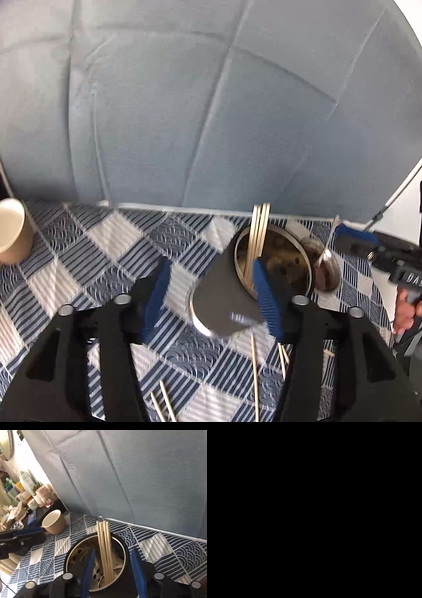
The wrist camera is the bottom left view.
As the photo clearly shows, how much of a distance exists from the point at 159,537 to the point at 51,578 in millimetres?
365

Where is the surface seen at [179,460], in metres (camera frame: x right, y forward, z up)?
(0.128, 0.177, 0.095)

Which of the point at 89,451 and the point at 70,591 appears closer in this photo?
the point at 70,591

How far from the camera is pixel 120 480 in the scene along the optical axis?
29.7 cm

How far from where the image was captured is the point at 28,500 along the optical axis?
67.4cm

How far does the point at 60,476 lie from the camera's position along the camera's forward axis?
44.6cm

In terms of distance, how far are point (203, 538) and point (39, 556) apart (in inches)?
22.54

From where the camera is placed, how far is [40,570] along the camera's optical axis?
40.2cm

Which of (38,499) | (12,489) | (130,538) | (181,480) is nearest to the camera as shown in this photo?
(181,480)

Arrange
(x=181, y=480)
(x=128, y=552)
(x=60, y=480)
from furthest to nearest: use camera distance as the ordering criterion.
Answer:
(x=60, y=480), (x=181, y=480), (x=128, y=552)

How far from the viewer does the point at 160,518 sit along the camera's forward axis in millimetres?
310

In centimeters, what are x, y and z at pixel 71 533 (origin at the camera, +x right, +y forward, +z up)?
(-12.6, 48.9, -7.7)

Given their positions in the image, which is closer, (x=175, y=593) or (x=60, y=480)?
(x=175, y=593)

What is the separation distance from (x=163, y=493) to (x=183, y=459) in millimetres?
92

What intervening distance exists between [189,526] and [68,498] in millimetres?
464

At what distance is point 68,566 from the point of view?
187 millimetres

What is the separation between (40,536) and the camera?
182 millimetres

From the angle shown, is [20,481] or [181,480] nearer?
[181,480]

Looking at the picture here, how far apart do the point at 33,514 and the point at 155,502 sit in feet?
1.907

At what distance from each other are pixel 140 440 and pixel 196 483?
0.426 ft

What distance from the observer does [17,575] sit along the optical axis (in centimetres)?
41.8

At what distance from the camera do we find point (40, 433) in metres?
0.325

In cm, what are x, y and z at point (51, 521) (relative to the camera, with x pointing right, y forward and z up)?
(-22.4, 51.9, -3.1)
